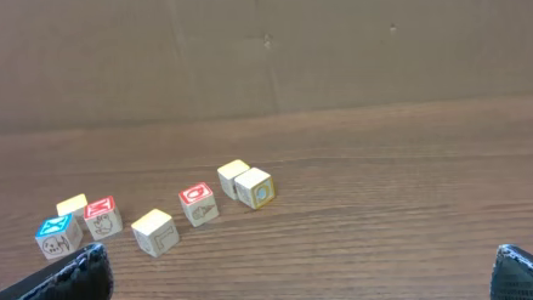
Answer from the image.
In the photo, the block at column 154, row 231 is found to the left of the gripper.
Depth-wise, along the approach, the block at column 154, row 231 lies in front of the fingers by 22.5 cm.
